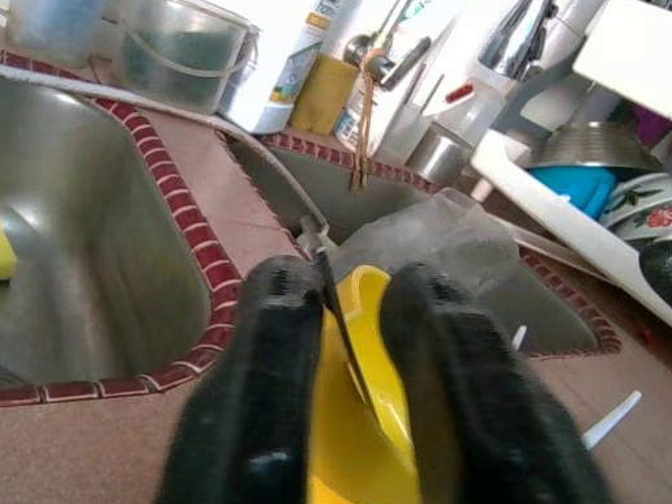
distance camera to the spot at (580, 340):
62.0cm
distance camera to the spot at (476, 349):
7.3cm
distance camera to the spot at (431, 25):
62.2cm
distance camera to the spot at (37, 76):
39.7cm
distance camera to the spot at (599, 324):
61.9cm
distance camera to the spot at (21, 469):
15.8cm
